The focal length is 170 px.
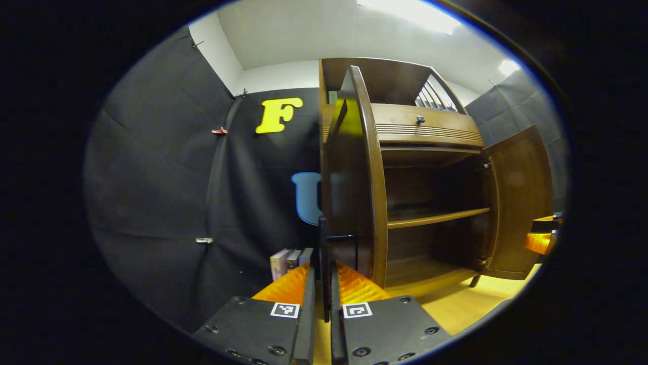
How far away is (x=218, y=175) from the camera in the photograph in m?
0.820

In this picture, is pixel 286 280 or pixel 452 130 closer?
pixel 286 280

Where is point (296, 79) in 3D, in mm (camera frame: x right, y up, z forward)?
(-241, 1086, 1183)

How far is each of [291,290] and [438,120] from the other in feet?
1.873

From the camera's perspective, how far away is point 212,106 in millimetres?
745

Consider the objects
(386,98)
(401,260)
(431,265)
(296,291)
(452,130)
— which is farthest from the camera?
(386,98)

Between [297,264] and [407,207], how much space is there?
56.8 cm

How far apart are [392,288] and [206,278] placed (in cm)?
86.8

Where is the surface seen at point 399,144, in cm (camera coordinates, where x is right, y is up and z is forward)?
(20.9, 12.2, 39.4)

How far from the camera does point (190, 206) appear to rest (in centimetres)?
59.4

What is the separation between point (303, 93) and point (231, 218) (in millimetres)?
1048

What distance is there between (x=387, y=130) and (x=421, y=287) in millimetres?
584

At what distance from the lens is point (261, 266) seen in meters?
0.782

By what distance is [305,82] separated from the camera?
3.910ft

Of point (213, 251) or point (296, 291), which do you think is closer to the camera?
point (296, 291)

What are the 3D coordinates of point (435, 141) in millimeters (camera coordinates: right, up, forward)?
(320, 136, 364)

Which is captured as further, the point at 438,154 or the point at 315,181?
the point at 315,181

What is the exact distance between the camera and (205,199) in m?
0.726

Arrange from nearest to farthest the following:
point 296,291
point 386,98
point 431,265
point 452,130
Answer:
point 296,291, point 452,130, point 431,265, point 386,98

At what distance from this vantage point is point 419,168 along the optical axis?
0.700 meters

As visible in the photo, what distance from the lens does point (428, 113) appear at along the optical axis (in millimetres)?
387

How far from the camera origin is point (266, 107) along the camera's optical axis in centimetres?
96.9

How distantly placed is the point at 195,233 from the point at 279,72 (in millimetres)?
1707
